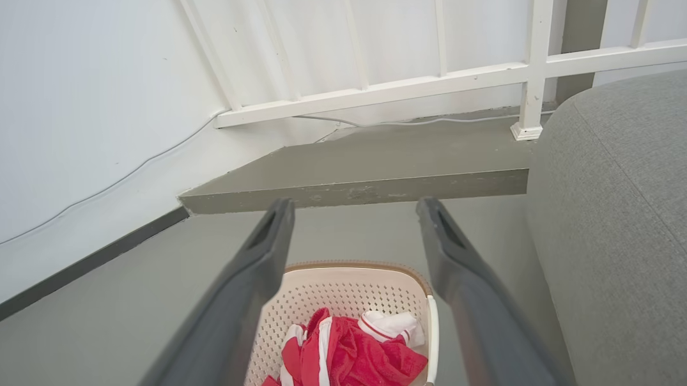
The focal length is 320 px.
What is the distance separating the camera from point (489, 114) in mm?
860

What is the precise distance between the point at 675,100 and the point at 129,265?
3.599 feet

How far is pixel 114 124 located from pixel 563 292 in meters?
0.958

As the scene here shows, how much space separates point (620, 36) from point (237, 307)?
1.031 meters

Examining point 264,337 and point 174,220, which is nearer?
point 264,337

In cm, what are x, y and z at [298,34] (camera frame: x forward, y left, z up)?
(89.7, 13.0, 46.8)

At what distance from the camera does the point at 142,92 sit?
761mm

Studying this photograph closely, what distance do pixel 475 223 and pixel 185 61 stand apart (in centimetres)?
79.9

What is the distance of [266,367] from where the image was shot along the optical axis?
1.555ft

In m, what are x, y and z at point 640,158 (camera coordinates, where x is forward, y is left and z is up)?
(0.268, -0.265, 0.030)

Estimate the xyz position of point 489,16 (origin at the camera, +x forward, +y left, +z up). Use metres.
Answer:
(0.785, -0.383, 0.462)

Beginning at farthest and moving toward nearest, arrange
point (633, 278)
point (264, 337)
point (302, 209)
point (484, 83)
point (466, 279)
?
point (302, 209)
point (484, 83)
point (264, 337)
point (633, 278)
point (466, 279)

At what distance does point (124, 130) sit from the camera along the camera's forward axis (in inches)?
30.65

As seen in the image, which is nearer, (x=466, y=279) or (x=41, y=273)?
(x=466, y=279)

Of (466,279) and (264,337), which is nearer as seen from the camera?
(466,279)

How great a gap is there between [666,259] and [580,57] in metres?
0.581

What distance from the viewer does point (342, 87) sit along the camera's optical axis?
38.31 inches

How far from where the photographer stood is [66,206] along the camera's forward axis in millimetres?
786

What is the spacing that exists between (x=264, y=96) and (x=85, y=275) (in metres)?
0.714

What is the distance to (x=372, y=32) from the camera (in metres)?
0.860

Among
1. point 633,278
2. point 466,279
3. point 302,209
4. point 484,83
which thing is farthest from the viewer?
point 302,209

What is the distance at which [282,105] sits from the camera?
2.687ft

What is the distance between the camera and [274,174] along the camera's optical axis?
0.899 m
